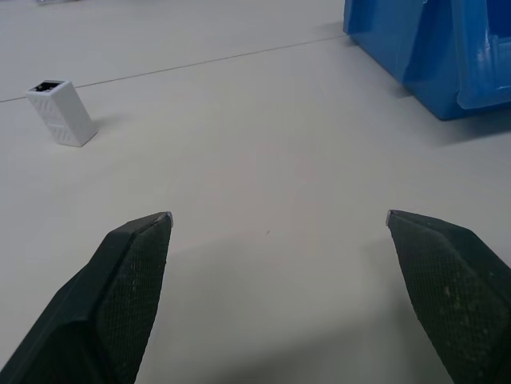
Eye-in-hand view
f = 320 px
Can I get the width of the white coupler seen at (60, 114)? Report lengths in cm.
2.5

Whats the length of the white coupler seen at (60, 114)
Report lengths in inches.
1.7

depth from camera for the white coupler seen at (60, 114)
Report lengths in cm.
18.0

